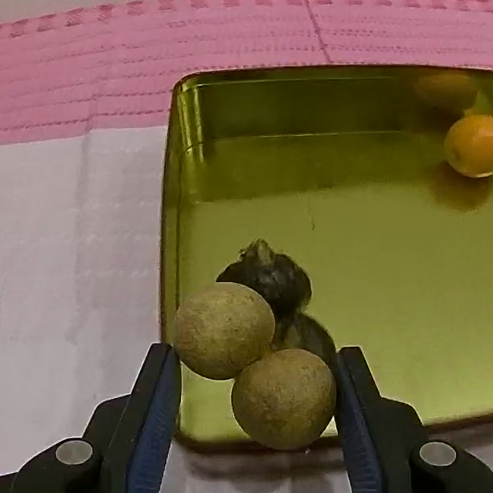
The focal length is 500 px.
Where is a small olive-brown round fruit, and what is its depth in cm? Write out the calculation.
Position in the image: (221, 330)
Endpoints: (185, 364), (257, 293)
Apparent size = sqrt((257 - 185)**2 + (364 - 293)**2) = 101 px
Actual size ~ 2.4 cm
Depth = focal length * actual size / apparent size = 500 * 2.4 / 101 = 11.9 cm
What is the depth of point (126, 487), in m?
0.07
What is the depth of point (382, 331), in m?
0.21
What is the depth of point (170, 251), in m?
0.18
